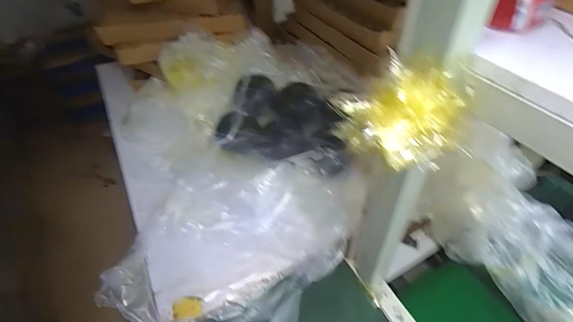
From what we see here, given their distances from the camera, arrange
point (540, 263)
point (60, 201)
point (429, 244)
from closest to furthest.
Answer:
point (540, 263) → point (429, 244) → point (60, 201)

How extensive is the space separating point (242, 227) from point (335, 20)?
2.347 feet

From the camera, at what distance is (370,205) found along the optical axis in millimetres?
532

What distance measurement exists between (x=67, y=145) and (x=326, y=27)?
168.3 centimetres

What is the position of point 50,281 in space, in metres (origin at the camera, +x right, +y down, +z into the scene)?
(-1.436, 0.738, 1.972)

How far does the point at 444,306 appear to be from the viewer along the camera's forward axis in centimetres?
78.0

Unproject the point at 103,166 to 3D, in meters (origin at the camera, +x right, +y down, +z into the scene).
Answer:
(-1.105, 0.031, 1.932)

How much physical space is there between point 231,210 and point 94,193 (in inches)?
64.57

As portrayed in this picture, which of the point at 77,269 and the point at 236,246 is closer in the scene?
the point at 236,246

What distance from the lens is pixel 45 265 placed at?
1.969 metres

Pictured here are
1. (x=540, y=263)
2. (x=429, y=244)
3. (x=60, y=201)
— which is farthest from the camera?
(x=60, y=201)

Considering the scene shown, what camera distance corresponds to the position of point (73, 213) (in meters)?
2.020

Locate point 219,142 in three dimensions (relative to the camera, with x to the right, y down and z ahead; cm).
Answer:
(-17.5, -4.8, 82.7)

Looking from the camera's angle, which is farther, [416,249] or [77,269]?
[77,269]

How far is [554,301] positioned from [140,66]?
51.60 inches

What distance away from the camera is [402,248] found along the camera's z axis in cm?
75.8

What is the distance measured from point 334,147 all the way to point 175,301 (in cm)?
47.4

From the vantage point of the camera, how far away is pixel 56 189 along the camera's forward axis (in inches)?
76.98

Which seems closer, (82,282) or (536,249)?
(536,249)

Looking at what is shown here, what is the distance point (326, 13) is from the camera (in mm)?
989

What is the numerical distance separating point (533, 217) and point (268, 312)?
597mm

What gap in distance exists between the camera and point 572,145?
0.266 m

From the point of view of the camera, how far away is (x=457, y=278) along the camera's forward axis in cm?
76.3
